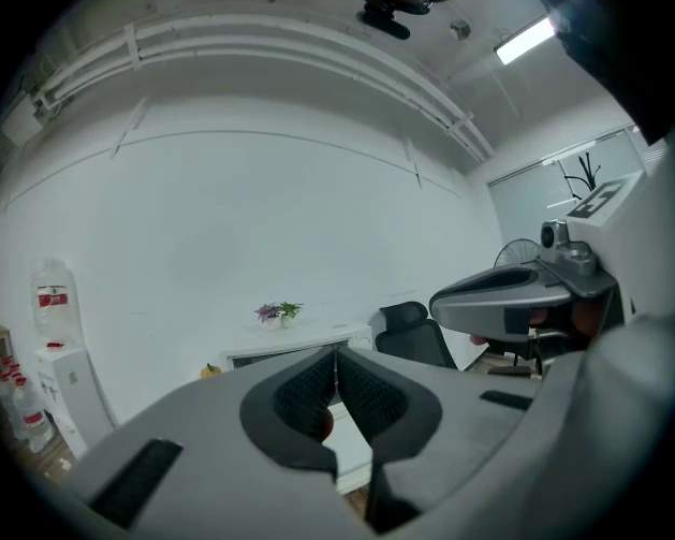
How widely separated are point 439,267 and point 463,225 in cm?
84.0

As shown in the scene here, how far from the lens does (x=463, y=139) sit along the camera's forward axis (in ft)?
4.44

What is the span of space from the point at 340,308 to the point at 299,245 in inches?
16.50

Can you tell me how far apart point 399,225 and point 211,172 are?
1292 millimetres

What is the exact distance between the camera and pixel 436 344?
2.962 feet

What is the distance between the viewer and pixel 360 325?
501 millimetres

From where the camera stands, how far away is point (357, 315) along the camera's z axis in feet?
3.09

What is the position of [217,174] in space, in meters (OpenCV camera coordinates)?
(-0.670, -0.534, 0.695)

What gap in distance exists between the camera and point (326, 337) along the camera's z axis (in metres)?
0.42

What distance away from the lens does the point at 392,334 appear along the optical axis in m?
0.85

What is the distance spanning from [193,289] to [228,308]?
19.5cm

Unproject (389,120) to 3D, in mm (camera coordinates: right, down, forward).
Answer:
(592, -1685, 1392)

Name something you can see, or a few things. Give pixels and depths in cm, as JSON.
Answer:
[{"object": "toaster oven", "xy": [311, 336], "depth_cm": 42.7}]

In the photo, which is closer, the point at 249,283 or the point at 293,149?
the point at 249,283

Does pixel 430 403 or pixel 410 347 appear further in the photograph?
pixel 410 347

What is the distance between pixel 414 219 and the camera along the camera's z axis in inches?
49.40

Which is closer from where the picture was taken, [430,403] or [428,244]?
[430,403]

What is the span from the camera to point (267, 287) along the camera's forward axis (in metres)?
0.76
